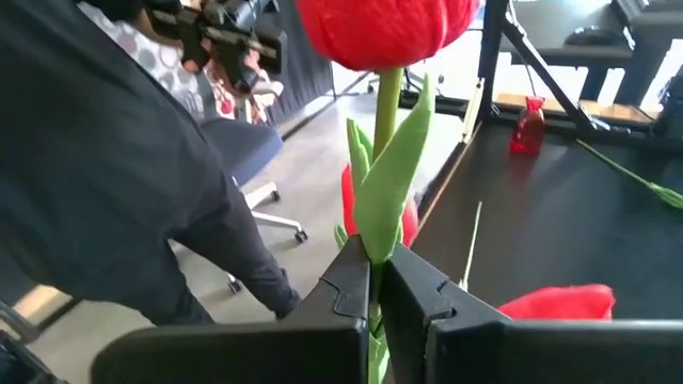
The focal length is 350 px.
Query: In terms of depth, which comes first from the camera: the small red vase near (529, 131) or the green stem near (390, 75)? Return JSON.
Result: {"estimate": "green stem"}
